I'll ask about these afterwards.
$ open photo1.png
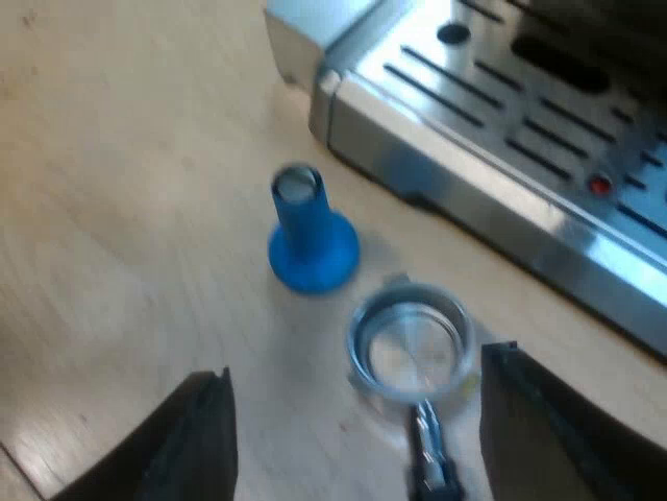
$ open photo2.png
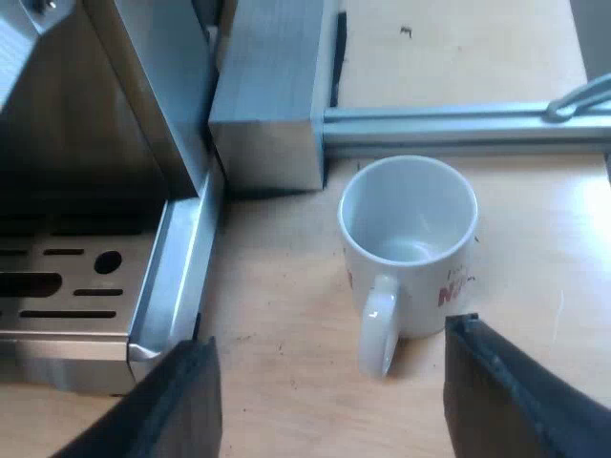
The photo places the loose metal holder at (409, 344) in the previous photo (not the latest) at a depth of 31.2 cm.
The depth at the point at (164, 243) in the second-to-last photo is 37.1 cm.
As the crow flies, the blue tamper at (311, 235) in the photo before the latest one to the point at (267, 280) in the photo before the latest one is 5.3 cm.
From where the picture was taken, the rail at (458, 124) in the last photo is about 45.9 cm away.
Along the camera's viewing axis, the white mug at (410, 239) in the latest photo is 40.6 cm out.
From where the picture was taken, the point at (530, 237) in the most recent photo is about 42.8 cm away.
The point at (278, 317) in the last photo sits 41.7 cm from the camera.
